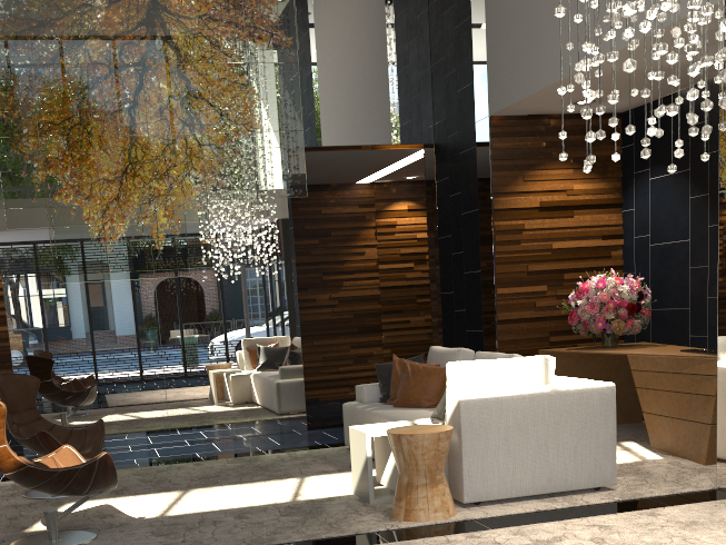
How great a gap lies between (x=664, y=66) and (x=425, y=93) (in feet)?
10.4

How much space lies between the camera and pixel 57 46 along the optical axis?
840 cm

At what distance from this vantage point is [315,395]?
12.8 meters

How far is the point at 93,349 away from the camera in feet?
30.3

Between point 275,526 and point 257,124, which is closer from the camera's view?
point 275,526

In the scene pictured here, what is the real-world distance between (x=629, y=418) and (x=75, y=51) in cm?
577

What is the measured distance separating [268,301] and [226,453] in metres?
1.79

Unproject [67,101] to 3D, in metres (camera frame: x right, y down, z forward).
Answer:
(-2.47, -1.38, 8.40)

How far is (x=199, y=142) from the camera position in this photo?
8.69m

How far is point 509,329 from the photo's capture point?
8923 millimetres

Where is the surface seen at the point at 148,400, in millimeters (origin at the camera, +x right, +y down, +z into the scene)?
(-2111, 1241, 9332)

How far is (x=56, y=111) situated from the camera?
8366 millimetres

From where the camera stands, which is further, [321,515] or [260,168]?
[260,168]

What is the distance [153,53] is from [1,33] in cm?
122

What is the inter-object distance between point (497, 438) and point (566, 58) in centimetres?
323

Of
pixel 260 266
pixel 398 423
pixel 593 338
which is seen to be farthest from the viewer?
pixel 260 266

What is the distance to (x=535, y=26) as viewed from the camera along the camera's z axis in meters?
8.09

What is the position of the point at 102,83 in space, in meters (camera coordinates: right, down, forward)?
(-2.18, -1.54, 8.49)

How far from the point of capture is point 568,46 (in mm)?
4515

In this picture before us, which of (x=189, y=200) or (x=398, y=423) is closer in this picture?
(x=398, y=423)

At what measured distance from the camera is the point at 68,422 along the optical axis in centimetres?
911

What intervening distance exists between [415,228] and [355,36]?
368 centimetres

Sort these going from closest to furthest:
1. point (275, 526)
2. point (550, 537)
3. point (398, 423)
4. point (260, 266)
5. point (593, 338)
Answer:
point (550, 537)
point (275, 526)
point (398, 423)
point (593, 338)
point (260, 266)
